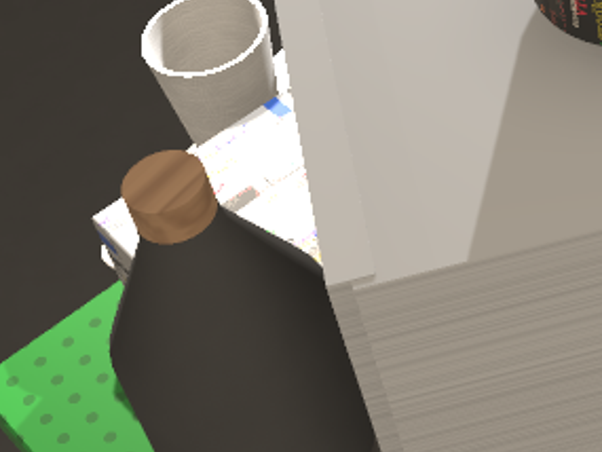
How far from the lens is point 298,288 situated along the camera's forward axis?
640 millimetres

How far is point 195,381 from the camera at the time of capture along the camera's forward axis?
628 millimetres

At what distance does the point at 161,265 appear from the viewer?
2.019ft

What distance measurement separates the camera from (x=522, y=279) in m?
0.513

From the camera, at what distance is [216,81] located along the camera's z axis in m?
0.979

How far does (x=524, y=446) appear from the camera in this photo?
57.3 centimetres
